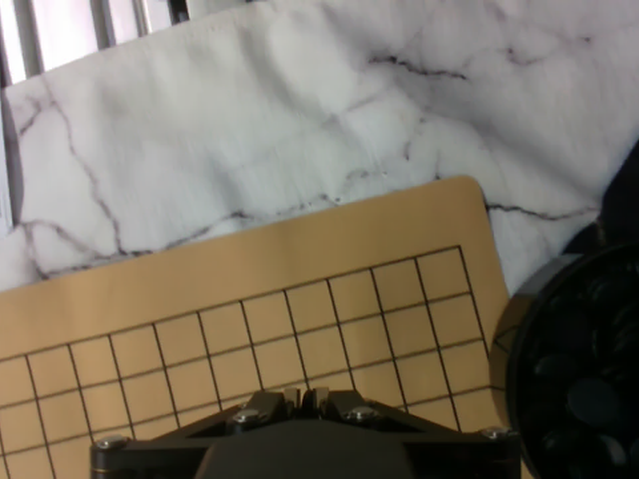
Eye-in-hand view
* **the surface at x=167, y=357 depth (from camera):** 12.0 inches
* **the surface at x=15, y=254 camera range:** 12.1 inches
* **est. distance the surface at x=15, y=254 to the surface at x=545, y=112:** 10.8 inches
* **the surface at x=8, y=292 distance from lens:** 12.1 inches
* **the surface at x=497, y=333 distance from lens:** 11.5 inches
* **Euclidean the surface at x=225, y=120–the surface at x=167, y=357:** 4.9 inches
* **the surface at x=545, y=112 camera distance:** 11.7 inches
* **measured distance the surface at x=324, y=60 to the surface at x=8, y=292:** 7.8 inches
